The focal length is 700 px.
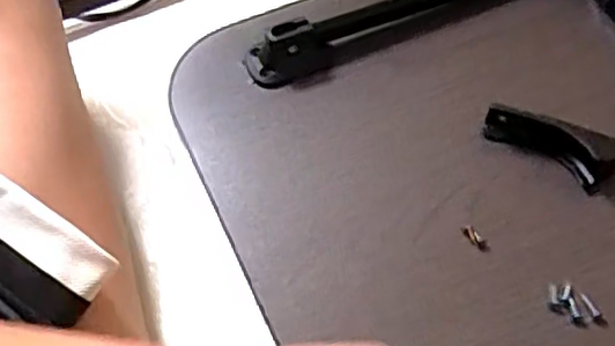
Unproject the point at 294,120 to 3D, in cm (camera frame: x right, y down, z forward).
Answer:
(-0.9, -3.4, 46.3)

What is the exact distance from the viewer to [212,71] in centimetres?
48.9

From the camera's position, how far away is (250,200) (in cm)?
43.5

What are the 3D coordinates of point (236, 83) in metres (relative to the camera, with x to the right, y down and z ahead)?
(-0.049, -0.061, 0.483)

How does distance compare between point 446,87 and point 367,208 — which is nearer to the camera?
point 367,208

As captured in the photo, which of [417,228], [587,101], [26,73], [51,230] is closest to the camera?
[51,230]

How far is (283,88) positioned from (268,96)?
0.012 m

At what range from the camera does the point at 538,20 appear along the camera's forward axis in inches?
20.22

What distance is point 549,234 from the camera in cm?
41.9

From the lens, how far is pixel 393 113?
1.547 ft

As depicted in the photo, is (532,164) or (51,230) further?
(532,164)

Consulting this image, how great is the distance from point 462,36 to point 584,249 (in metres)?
0.176

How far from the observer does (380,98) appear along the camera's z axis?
47.7cm

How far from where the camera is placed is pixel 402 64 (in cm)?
49.2

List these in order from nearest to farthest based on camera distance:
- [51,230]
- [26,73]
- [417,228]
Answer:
[51,230] → [26,73] → [417,228]

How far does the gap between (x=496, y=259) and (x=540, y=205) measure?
0.156 feet

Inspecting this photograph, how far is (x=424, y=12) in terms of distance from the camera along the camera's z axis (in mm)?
507

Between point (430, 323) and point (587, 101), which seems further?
point (587, 101)

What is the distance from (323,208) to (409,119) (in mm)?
90

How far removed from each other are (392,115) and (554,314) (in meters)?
0.161

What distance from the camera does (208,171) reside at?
0.448 metres

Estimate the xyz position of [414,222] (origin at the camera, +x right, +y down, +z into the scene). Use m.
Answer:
(0.064, 0.030, 0.425)

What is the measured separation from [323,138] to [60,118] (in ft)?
0.536
